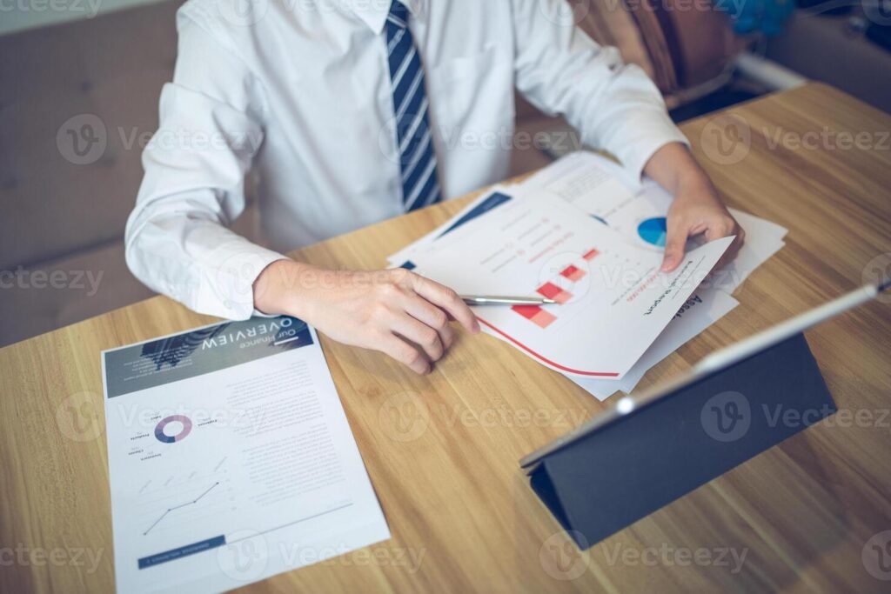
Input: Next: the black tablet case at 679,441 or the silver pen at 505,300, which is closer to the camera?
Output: The black tablet case
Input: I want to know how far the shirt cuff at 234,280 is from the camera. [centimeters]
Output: Approx. 70.9cm
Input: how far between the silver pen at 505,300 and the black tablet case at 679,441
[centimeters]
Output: Approx. 19.3cm
